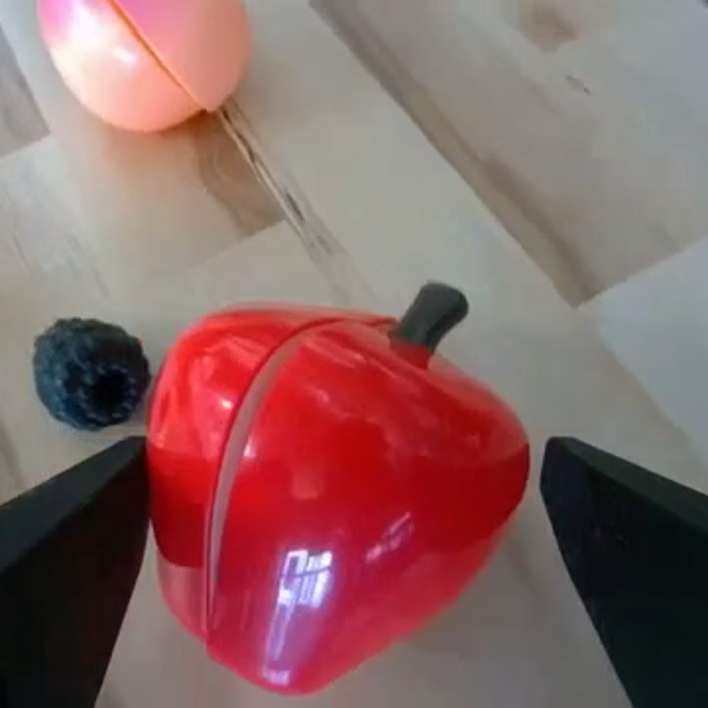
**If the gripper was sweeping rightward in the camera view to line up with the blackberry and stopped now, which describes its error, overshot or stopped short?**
overshot

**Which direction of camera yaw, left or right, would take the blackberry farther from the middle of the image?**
right

